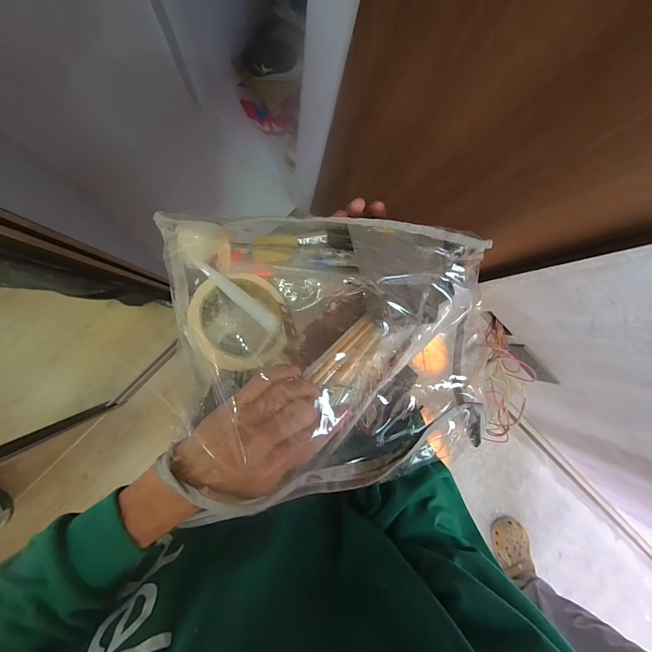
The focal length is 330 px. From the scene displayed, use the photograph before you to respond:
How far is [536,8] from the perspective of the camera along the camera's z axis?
11.71 inches

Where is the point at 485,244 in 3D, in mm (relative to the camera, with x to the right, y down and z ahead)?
(158, -81, 323)

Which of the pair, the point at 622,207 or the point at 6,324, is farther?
the point at 6,324

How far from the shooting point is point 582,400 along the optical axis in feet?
2.343

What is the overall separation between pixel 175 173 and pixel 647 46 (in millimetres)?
1311

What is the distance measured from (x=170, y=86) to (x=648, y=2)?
1269 millimetres

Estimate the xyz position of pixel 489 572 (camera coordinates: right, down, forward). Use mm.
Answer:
(137, 206, 273)

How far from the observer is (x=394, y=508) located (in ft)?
1.031

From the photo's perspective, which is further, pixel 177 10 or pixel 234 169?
pixel 234 169

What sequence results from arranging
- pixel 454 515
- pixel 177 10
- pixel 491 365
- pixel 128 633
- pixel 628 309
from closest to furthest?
pixel 128 633 < pixel 454 515 < pixel 628 309 < pixel 491 365 < pixel 177 10

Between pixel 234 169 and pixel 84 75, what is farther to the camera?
pixel 234 169

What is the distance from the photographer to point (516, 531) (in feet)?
3.529

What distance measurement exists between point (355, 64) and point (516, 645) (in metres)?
0.679

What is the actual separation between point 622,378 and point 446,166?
0.463 meters

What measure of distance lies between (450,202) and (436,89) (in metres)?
0.195

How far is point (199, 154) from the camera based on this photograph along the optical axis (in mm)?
1241

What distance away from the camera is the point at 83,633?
9.27 inches

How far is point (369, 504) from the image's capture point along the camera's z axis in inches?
12.97

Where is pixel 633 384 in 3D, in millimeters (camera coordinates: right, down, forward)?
(513, 97, 545)

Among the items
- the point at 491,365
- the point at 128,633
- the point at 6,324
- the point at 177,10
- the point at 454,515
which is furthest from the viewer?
the point at 6,324

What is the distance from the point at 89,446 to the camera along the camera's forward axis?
130.4cm

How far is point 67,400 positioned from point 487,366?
59.22 inches

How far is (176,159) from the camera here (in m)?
1.208
